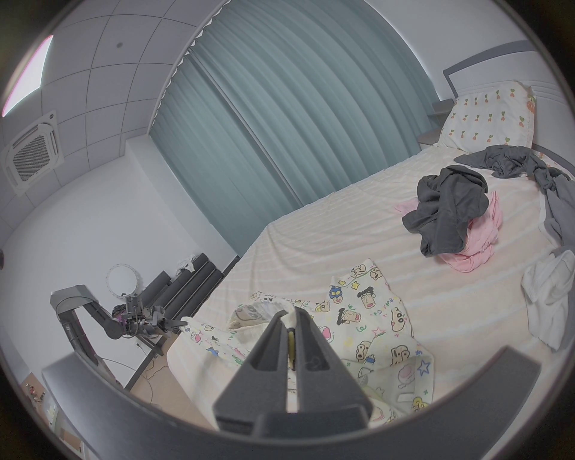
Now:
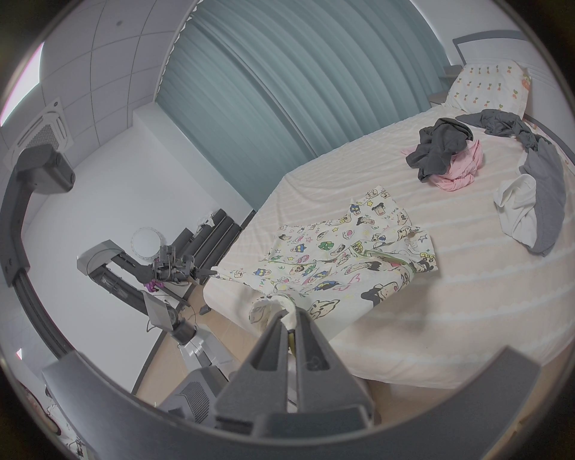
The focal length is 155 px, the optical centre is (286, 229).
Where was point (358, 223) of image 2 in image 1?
[339, 321]
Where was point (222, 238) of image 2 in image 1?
[202, 285]
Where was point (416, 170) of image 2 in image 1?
[417, 237]
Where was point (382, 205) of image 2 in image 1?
[371, 291]
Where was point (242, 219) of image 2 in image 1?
[224, 265]
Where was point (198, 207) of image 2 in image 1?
[178, 249]
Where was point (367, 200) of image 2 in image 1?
[352, 280]
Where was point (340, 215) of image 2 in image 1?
[318, 298]
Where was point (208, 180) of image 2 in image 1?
[191, 222]
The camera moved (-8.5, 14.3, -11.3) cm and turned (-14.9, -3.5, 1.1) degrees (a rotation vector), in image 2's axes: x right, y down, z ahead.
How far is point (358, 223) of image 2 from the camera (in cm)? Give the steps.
Same point in image 1: (339, 321)
Lens distortion: too large to triangulate
Depth ≈ 47.6 cm
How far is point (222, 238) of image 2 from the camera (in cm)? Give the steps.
Same point in image 1: (202, 285)
Lens distortion: too large to triangulate
Depth ≈ 242.2 cm
